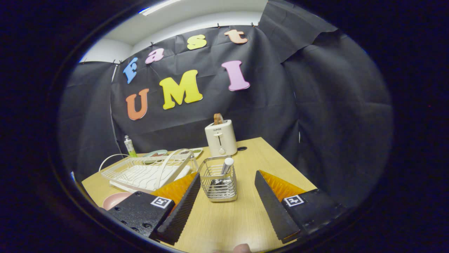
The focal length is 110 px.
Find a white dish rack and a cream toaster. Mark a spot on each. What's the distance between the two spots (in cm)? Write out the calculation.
White dish rack: pixel (147, 172), depth ≈ 36.5 cm
Cream toaster: pixel (221, 137), depth ≈ 47.1 cm
Gap across the image ≈ 36.7 cm
Depth gap = 47.1 - 36.5 = 10.6 cm
Total distance = sqrt(gap across the image^2 + depth gap^2) = sqrt(36.7^2 + 10.6^2) = 38.2 cm
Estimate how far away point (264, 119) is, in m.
0.80
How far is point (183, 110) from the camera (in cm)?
79.3
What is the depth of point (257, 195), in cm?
22.2
